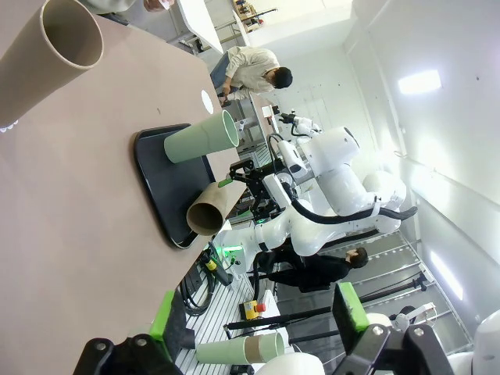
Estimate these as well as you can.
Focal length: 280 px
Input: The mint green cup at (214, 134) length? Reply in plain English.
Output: At its longest, the mint green cup at (214, 134) measures roughly 0.175 metres.
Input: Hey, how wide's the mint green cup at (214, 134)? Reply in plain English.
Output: To fit around the mint green cup at (214, 134), the fingers should spread 0.073 metres.
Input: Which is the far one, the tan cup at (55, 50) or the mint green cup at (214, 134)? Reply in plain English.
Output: For the tan cup at (55, 50) versus the mint green cup at (214, 134), the deeper object is the mint green cup.
